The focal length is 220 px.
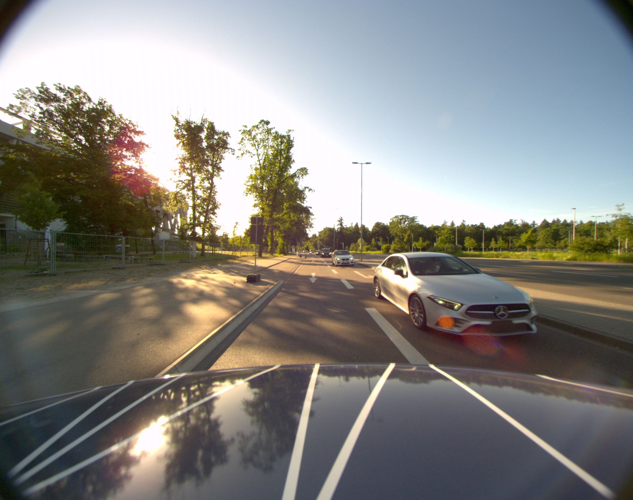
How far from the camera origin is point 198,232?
2872cm

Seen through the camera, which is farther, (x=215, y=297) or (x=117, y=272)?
(x=117, y=272)

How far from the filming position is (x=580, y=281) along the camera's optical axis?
999 cm

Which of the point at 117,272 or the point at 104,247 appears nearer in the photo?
the point at 117,272

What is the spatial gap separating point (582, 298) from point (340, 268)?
14165 millimetres

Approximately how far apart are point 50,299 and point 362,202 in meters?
25.9

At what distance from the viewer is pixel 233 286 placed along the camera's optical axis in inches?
373

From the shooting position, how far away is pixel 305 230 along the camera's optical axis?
75.9m

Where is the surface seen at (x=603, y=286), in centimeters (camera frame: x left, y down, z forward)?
(-1129, 132, 877)

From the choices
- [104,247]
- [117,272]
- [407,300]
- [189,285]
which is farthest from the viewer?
[104,247]

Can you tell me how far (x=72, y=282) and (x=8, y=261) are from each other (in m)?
16.2

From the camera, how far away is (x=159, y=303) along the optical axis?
6.32 metres

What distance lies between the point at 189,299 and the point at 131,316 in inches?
69.9

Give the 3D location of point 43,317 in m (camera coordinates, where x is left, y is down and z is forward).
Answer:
(6.14, 1.44, 4.98)

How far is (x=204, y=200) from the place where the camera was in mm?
27637

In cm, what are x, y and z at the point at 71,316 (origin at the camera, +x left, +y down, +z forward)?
(560, 145, 506)

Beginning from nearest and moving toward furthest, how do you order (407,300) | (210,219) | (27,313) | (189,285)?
1. (407,300)
2. (27,313)
3. (189,285)
4. (210,219)

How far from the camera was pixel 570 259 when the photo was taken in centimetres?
2213

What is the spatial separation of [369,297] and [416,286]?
315 centimetres

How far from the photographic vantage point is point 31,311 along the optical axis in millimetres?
5337

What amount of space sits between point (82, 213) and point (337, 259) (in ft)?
101

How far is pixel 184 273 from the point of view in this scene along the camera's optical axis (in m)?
13.5
